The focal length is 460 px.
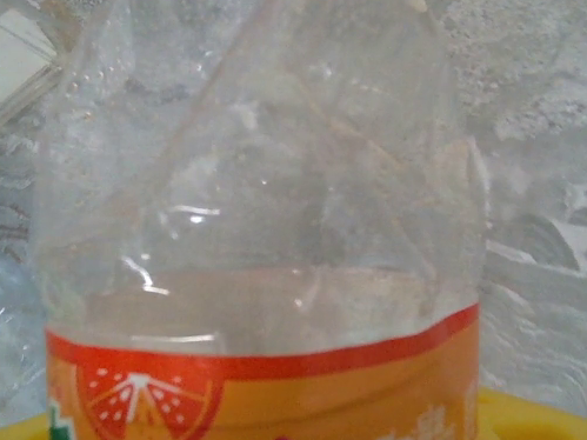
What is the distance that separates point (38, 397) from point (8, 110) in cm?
10.8

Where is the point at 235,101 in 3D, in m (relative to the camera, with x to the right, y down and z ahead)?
(-0.019, -0.039, 0.151)

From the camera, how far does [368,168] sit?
5.59 inches

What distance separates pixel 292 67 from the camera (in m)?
0.15

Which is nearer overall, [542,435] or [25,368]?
[542,435]

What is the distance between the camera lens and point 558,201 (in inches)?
5.80

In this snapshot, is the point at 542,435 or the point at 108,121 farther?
the point at 108,121

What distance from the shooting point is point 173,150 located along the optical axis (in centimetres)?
15.1

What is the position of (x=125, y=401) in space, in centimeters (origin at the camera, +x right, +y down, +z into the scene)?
(-1.7, 1.8, 4.5)

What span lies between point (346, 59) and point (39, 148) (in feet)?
0.38

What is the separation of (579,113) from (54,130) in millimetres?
180

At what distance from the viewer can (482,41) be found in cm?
15.2

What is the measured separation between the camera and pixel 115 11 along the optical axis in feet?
0.54

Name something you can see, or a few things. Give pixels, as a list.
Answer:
- clear bottle (268, 239)

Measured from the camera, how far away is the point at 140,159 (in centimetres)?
15.4

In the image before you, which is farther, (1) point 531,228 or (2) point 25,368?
(2) point 25,368

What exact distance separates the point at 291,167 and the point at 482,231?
0.216 feet

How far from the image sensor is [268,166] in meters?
0.14
